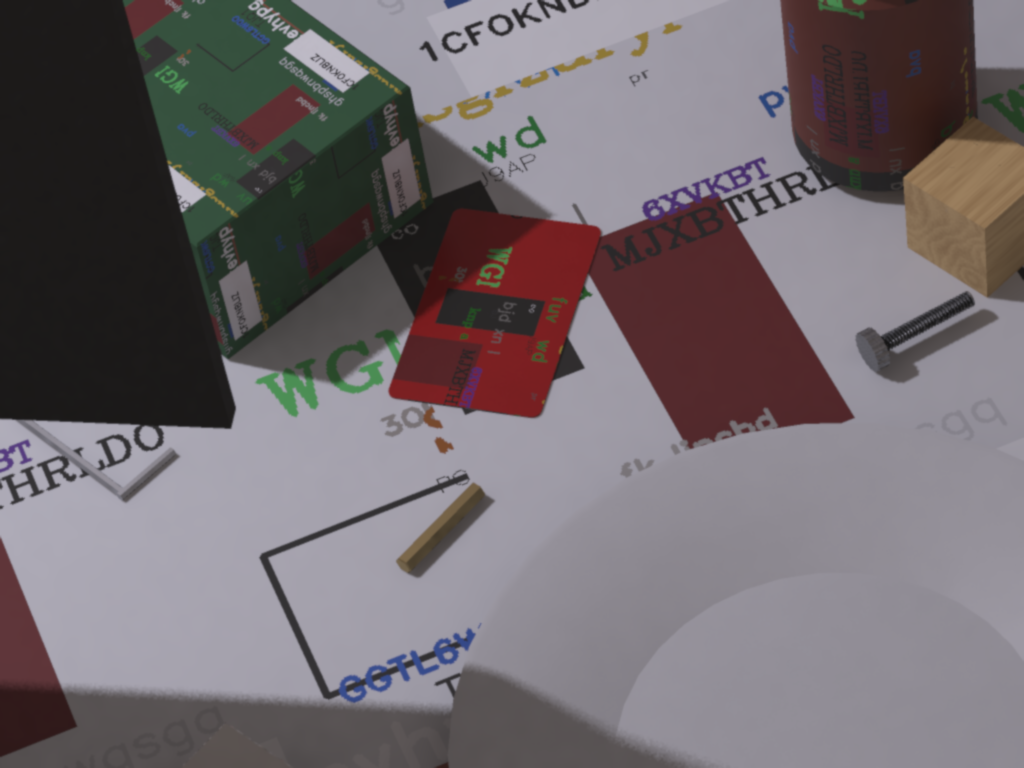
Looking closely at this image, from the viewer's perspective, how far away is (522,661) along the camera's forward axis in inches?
48.00

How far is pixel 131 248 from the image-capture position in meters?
1.10

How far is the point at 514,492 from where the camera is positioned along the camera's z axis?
4.199ft

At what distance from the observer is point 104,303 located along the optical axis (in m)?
1.13

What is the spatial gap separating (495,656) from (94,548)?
152 millimetres

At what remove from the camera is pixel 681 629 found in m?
1.23

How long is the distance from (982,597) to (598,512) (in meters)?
0.13

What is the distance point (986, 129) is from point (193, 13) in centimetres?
27.8

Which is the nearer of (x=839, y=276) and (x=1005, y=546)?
(x=1005, y=546)

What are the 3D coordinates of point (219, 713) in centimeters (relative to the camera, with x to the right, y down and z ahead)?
(-9.3, 10.5, 123.8)

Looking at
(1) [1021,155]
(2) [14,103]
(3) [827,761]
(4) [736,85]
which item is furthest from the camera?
(4) [736,85]

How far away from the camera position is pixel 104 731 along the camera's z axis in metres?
1.24

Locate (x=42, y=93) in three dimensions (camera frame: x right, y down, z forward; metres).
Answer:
(-0.128, -0.079, 1.056)

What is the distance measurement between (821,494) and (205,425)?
0.21 metres

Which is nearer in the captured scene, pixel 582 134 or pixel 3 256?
pixel 3 256

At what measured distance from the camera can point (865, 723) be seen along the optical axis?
3.942 ft

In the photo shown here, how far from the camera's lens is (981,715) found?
1198 mm
